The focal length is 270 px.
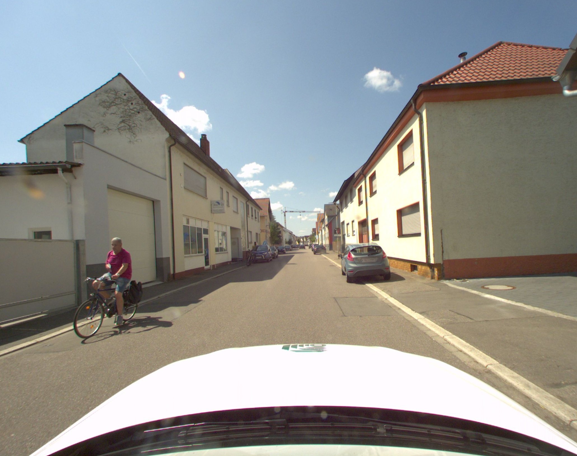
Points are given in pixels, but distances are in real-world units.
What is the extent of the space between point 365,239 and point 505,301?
16.1 meters

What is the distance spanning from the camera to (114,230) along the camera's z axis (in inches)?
394

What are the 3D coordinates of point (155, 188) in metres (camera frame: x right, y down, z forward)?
(-5.82, -1.68, 12.31)

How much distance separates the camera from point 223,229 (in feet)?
73.5

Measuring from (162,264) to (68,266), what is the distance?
483 cm

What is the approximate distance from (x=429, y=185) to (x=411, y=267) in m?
3.89

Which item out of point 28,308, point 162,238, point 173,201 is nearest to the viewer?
point 28,308

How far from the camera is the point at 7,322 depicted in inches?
242

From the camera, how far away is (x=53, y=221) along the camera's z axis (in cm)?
837

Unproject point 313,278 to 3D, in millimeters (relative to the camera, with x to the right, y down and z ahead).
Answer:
(1142, 2209, 11799)

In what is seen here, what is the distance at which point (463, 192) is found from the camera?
9.04m

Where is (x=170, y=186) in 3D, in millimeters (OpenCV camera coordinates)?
(-5775, -1989, 13789)

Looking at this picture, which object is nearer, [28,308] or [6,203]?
[28,308]

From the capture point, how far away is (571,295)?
18.6ft

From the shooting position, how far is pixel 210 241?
19.0 meters

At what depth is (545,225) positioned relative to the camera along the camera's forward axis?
28.7 feet

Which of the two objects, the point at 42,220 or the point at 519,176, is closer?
the point at 42,220

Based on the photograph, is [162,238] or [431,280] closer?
[431,280]

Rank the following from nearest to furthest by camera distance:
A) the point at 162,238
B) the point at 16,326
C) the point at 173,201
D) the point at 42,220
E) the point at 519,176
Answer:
the point at 16,326, the point at 42,220, the point at 519,176, the point at 162,238, the point at 173,201

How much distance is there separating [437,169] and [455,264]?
3.26 meters

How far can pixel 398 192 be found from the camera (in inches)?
485

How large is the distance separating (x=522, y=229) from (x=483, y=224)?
4.25ft

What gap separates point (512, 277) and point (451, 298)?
386 centimetres
